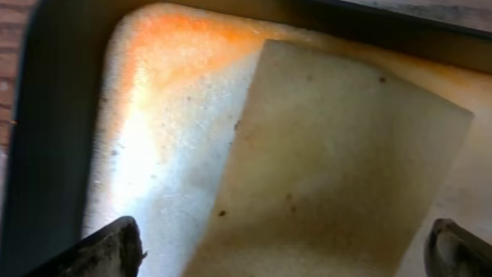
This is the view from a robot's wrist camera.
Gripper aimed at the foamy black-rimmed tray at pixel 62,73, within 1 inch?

No

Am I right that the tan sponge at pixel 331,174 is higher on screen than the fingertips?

Yes

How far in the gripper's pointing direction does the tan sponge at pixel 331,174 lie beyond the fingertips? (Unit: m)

0.017 meters

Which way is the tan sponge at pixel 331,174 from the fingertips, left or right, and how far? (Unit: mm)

Right 15 millimeters

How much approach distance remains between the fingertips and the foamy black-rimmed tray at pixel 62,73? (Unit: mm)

21 millimeters

